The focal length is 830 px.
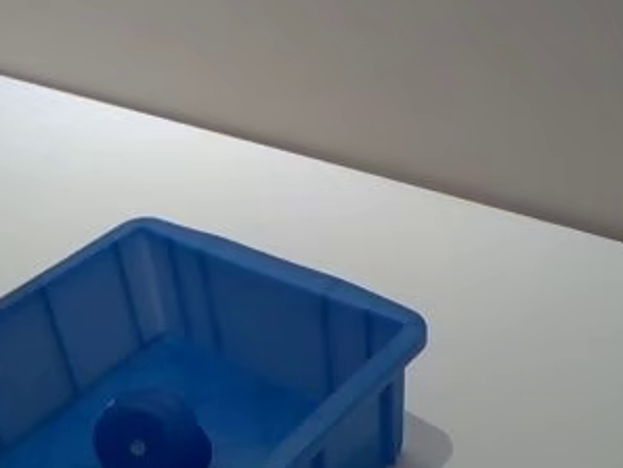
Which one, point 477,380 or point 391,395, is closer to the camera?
point 391,395

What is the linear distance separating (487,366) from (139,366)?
0.184 meters

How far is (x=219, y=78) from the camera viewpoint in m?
0.681

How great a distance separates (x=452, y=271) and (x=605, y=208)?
0.110 m

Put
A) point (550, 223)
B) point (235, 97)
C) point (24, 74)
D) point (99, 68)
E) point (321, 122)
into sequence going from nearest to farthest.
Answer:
point (550, 223)
point (321, 122)
point (235, 97)
point (99, 68)
point (24, 74)

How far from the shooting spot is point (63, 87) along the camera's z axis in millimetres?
804

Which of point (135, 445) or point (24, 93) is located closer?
point (135, 445)

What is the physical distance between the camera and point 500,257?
51.2 centimetres

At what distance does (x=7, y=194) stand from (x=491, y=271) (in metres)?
0.364

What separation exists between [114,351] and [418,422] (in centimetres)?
16.3

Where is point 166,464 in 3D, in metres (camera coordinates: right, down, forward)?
(-0.062, 0.098, 0.344)

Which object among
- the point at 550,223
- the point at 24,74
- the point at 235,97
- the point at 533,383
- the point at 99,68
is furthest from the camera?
the point at 24,74

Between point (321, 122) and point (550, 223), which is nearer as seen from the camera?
point (550, 223)

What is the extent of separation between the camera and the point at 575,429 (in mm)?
383

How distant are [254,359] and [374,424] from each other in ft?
0.322

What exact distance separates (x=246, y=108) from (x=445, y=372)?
1.075ft

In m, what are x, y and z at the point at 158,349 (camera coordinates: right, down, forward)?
(-0.083, 0.063, 0.447)

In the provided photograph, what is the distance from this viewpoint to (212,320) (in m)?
0.428

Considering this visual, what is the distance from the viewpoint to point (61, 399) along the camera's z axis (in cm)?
41.1

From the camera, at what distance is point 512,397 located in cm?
40.5

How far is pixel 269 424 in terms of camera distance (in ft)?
1.292

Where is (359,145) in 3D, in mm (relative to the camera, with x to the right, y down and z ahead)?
(36, -64, 622)

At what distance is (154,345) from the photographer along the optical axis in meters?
0.450
